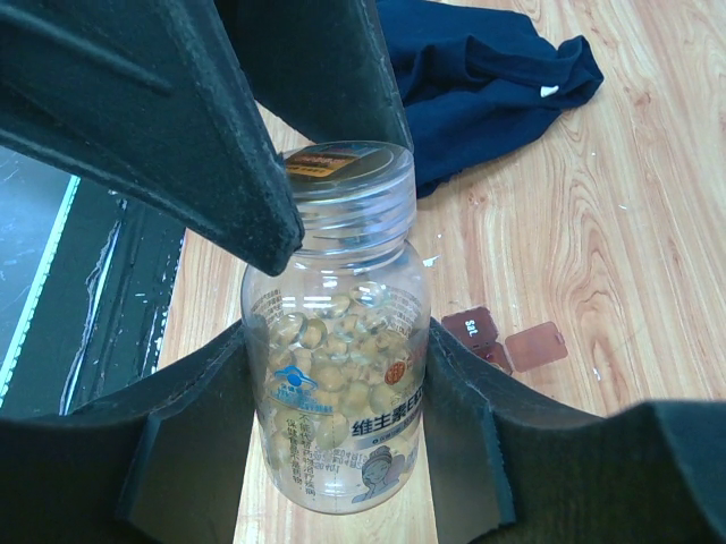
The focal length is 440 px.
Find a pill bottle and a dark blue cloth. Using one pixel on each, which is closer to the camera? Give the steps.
Pill bottle: pixel (338, 323), depth ≈ 10.0 cm
Dark blue cloth: pixel (472, 67), depth ≈ 39.6 cm
Comparison: 10.0 < 39.6
Closer to the camera: pill bottle
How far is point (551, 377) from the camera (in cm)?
34.3
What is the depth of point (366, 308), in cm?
10.0
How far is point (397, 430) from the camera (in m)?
0.116
